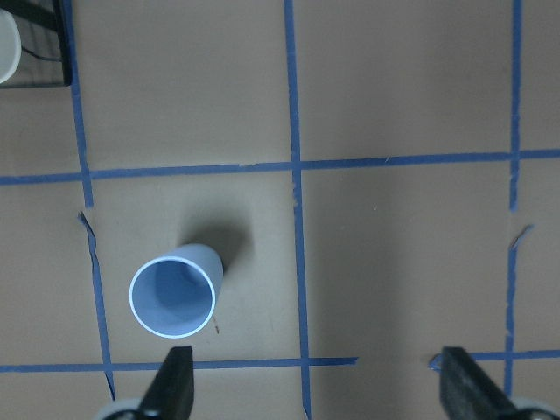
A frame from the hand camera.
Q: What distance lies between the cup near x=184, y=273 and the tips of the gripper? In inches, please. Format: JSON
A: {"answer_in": 10.9}
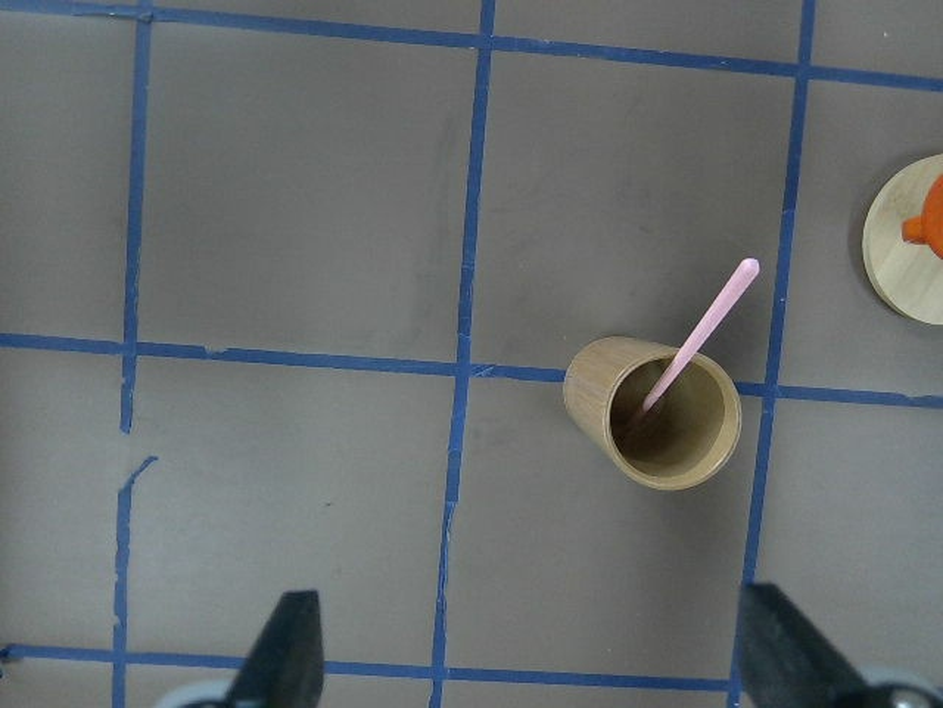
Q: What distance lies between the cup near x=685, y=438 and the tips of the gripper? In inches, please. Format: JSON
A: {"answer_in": 12.5}
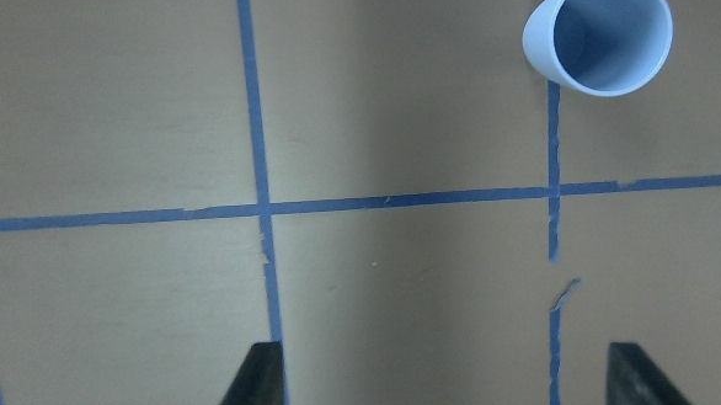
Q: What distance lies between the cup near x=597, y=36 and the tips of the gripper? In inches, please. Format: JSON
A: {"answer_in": 14.2}
